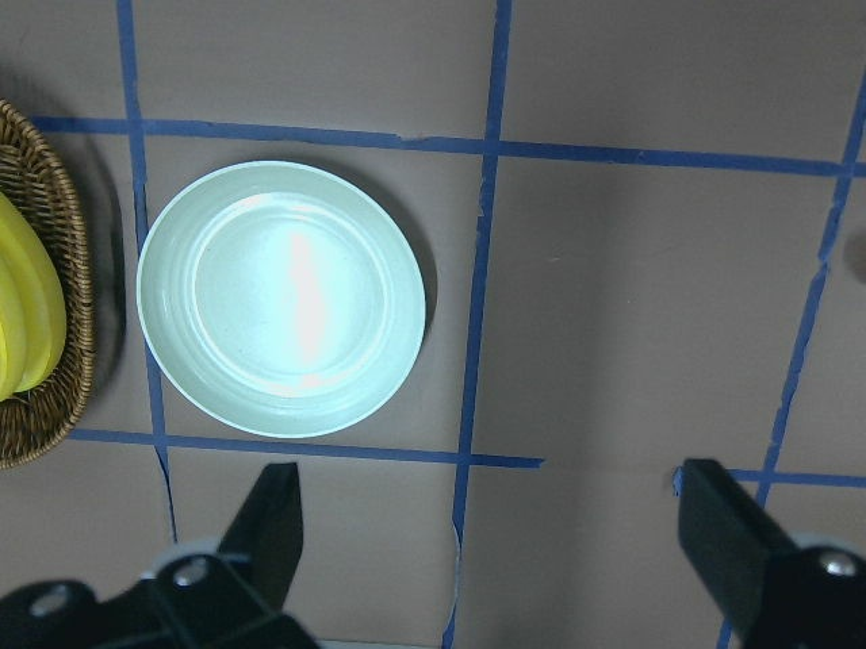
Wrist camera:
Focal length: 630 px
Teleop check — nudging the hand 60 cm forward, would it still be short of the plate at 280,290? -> no
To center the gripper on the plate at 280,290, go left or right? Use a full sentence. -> The lateral correction needed for the plate at 280,290 is to the left.
